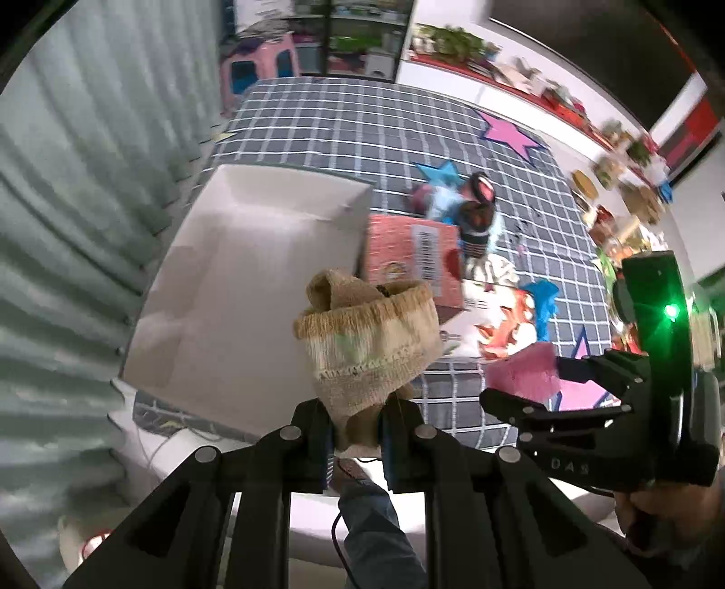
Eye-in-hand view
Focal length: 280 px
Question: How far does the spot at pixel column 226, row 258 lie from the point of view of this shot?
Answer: 0.356 metres

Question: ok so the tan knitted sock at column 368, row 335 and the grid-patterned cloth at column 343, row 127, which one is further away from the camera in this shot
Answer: the grid-patterned cloth

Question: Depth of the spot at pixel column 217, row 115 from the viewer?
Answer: 1.110 metres

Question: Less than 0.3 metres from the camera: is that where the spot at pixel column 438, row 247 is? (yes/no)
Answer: yes

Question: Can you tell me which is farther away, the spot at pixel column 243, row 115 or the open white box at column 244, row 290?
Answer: the spot at pixel column 243, row 115

